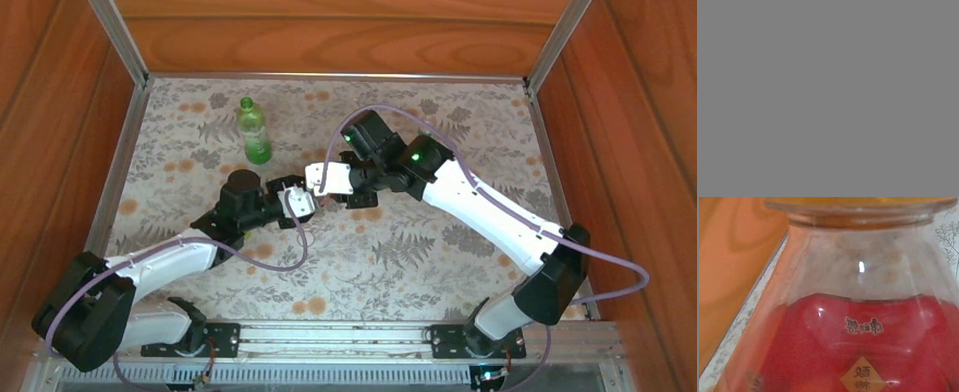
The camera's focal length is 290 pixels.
**Question:** Depth reading at the point at (948, 232) (cm)? A rough figure will do.
**Answer:** 35 cm.

**Question:** At what distance from the camera does the point at (940, 255) appear (cm)? A rough figure will do.
**Answer:** 35 cm.

**Question:** What's the distance from my viewpoint to the point at (708, 238) (cm)? A rough figure will do.
**Answer:** 60 cm.

**Question:** Distance of the point at (730, 302) relative to the point at (749, 261) (cm)? A rough figure will do.
**Answer:** 10 cm.

